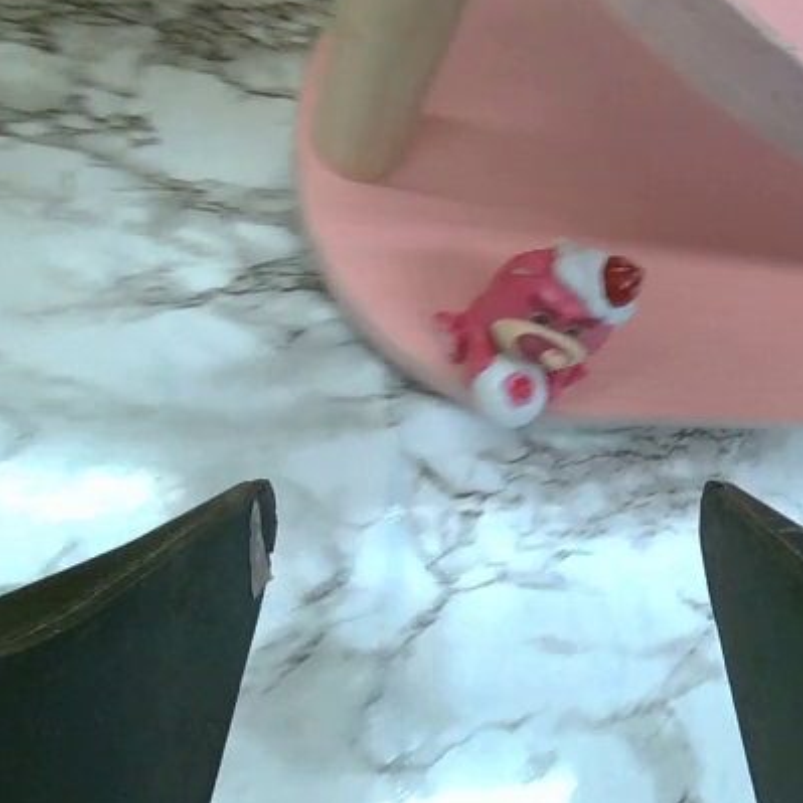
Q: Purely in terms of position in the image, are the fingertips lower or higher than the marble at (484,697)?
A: In the image, the fingertips appear higher than the marble at (484,697).
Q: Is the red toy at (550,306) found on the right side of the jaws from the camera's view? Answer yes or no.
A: Yes
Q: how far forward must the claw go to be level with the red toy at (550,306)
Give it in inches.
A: About 2.9 inches.
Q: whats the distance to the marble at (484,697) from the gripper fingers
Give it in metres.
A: 0.138 metres from the fingertips.
